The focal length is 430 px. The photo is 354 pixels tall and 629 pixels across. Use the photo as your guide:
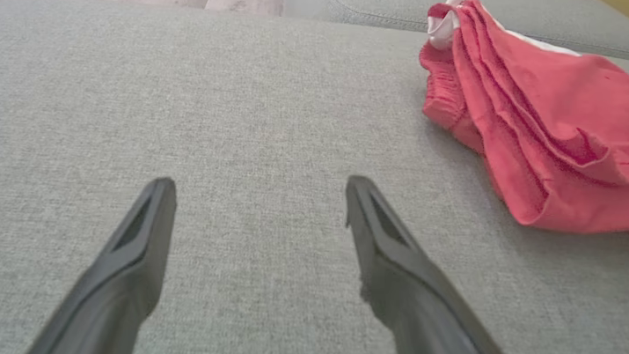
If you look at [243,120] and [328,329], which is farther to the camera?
[243,120]

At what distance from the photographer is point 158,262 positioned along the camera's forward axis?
86 mm

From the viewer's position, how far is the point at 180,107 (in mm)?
240

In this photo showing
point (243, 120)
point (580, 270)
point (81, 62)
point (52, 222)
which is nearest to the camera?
point (52, 222)

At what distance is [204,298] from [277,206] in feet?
0.180

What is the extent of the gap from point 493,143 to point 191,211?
14.4 cm

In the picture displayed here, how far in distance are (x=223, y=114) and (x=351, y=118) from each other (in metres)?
0.075

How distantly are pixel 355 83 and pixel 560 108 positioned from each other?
0.120 meters

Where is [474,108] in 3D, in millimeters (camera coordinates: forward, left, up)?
(227, -80, 35)

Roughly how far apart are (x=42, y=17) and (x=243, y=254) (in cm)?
29.7

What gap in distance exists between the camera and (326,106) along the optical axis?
26.4cm

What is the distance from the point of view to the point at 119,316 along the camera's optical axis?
0.070 m

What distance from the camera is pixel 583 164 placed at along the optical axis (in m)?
0.191

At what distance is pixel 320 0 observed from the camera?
2.256 feet

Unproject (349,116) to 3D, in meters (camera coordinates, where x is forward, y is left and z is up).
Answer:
(0.260, -0.020, 0.036)

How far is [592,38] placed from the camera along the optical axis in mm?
657

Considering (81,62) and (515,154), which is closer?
(515,154)

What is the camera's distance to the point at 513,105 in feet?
0.713

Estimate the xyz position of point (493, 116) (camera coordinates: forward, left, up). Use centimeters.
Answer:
(22.1, -8.7, 3.0)

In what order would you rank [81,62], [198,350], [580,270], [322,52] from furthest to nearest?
[322,52], [81,62], [580,270], [198,350]

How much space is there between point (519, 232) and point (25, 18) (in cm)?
37.9

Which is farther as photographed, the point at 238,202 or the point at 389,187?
the point at 389,187

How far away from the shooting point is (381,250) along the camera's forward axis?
84 millimetres
